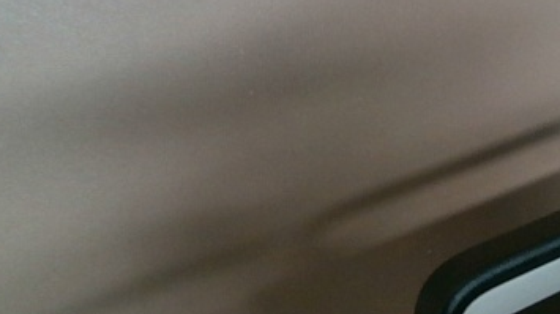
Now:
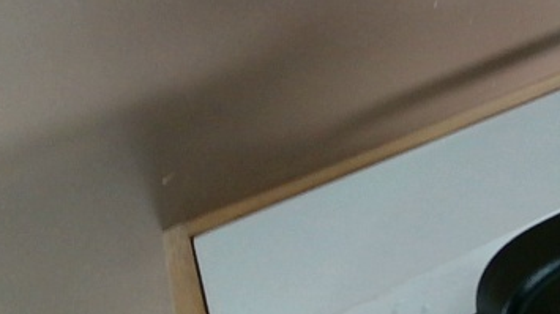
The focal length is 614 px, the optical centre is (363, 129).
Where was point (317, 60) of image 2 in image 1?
[327, 308]
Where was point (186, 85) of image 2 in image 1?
out of view
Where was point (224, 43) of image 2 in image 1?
[248, 298]
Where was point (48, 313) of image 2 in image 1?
out of view
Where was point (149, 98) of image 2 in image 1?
out of view
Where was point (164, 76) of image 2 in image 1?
out of view
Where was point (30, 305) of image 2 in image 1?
out of view
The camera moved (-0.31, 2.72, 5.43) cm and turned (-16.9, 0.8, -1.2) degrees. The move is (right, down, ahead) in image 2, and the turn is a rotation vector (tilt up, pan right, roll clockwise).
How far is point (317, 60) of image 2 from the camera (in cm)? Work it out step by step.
In image 1: (327, 308)
Lens distortion: small
Corrected for the turn = (327, 308) rotated by (16.9, -0.8, 1.2) degrees = (318, 121)
Parallax in y = 121 - 60 = 61 px
Pixels from centre = 121 - 129 = -8 px
Depth = (focal length * move down - pixels from centre * move ahead) / parallax = (614 * 2.72 - (-8) * 5.43) / 61 = (1670.08 - (-43.44)) / 61 = 1713.52 / 61 = 28.1 cm
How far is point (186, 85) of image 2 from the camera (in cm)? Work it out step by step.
In image 1: out of view, so can't triangulate
Depth ~ 26.0 cm
